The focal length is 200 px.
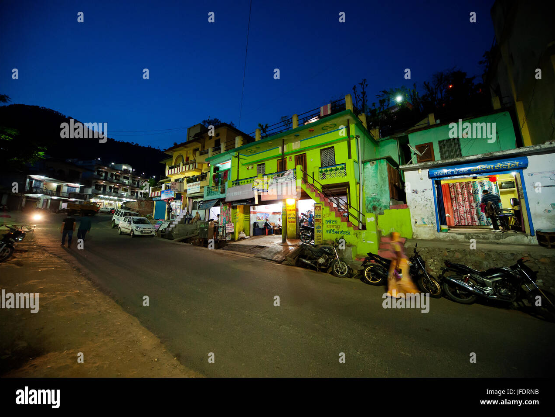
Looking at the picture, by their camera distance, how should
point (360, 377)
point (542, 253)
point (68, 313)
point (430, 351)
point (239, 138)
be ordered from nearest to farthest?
point (360, 377), point (430, 351), point (68, 313), point (542, 253), point (239, 138)

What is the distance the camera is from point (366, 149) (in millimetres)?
14666

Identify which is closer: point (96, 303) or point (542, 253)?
point (96, 303)

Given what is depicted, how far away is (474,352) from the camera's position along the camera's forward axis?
10.5ft

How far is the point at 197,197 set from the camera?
2441cm

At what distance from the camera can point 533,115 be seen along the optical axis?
10.1 meters

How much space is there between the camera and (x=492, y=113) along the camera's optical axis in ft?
40.1

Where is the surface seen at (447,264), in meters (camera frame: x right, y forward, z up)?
(4.91, 5.81, -1.60)

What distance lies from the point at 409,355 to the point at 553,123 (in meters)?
12.7

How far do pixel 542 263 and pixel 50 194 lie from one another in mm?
62529

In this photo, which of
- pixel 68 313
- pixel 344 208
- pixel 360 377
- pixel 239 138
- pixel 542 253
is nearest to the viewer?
pixel 360 377

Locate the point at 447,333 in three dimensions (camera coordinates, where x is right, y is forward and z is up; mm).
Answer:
(3203, 3799, -2344)

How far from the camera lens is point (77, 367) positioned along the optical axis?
256 centimetres

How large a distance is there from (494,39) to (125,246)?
26.4 m

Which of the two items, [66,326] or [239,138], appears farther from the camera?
[239,138]

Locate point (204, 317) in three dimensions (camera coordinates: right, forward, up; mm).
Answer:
(-1513, 4161, -2238)

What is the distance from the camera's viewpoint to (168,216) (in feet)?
89.5

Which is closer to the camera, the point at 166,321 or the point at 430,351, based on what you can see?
the point at 430,351

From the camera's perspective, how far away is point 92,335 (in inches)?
130

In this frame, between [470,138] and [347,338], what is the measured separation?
1602cm

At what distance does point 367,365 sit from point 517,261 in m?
5.95

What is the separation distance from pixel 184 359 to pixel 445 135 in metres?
17.9

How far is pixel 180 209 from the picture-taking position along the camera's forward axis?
2577cm
